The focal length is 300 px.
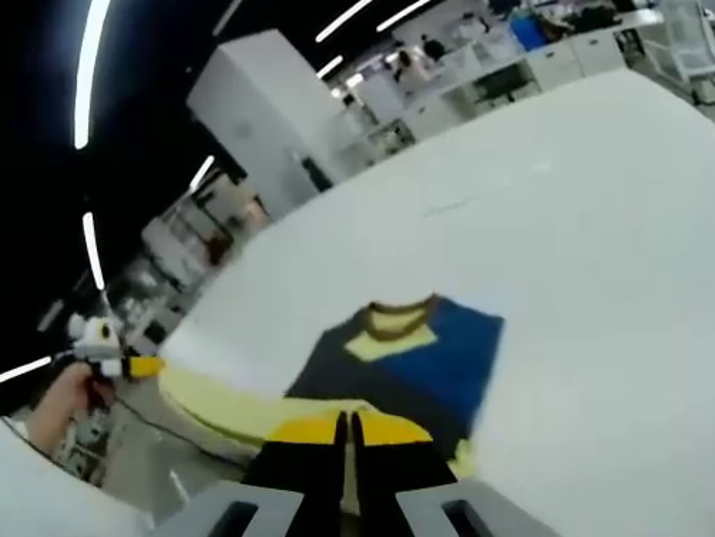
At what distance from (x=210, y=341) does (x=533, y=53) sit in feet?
8.583

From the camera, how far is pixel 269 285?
100.4cm

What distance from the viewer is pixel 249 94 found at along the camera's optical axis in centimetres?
264.3

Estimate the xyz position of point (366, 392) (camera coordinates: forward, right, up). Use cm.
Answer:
(36.9, 1.3, -16.0)

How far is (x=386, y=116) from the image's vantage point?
2430mm

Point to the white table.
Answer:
[610, 224]

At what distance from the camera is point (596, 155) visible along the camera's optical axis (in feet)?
1.323

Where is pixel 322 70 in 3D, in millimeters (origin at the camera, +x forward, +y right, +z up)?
(4781, -625, 3728)

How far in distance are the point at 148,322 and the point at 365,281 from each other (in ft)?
18.055

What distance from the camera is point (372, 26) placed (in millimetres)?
4604

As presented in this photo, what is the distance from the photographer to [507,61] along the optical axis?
1674 millimetres

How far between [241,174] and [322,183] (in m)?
1.303

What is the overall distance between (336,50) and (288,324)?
593.3 centimetres

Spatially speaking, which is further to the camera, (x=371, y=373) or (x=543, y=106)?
(x=543, y=106)

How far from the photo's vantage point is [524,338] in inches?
11.45

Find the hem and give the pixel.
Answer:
(218, 400)

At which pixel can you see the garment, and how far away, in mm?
(396, 358), 387 mm

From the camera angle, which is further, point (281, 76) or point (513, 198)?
point (281, 76)

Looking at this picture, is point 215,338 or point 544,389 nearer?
point 544,389

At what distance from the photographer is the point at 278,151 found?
3.007 meters
